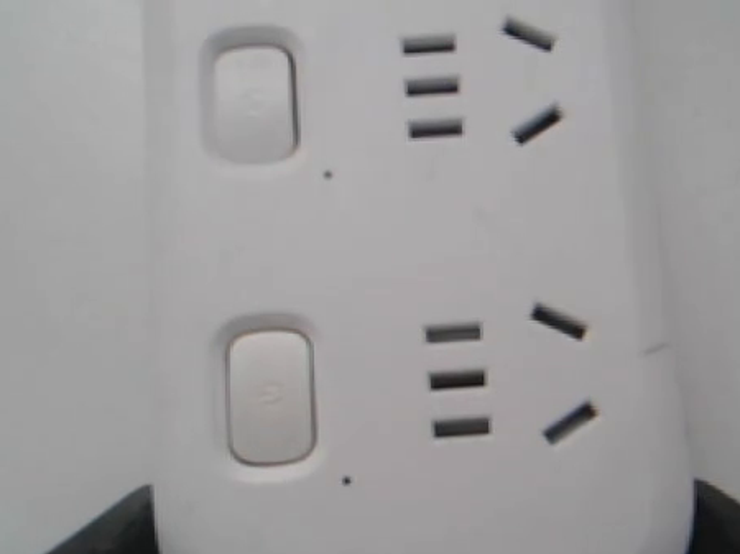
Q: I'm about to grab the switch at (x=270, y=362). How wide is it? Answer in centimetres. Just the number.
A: 1.0
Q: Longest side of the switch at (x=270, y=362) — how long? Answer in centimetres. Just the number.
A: 1.7
